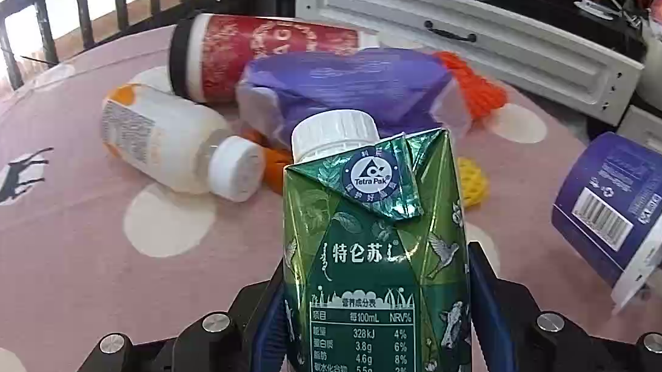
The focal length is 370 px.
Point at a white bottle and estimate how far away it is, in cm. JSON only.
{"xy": [170, 137], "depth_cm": 20.6}
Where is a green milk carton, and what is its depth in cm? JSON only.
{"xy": [375, 271], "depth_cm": 8.4}
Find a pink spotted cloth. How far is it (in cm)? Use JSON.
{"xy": [72, 249], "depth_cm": 18.5}
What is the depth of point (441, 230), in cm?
8.7
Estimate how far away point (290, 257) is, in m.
0.094
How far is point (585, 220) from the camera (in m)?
0.155
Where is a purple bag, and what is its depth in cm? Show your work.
Pixel: (408, 90)
Edge pixels: (238, 104), (459, 88)
Size in pixels = √((459 - 238)² + (104 - 88)²) = 222 px
True size ≈ 16.2 cm
Depth = focal length · true size / size in pixels = 370 · 16.2 / 222 = 27.0 cm
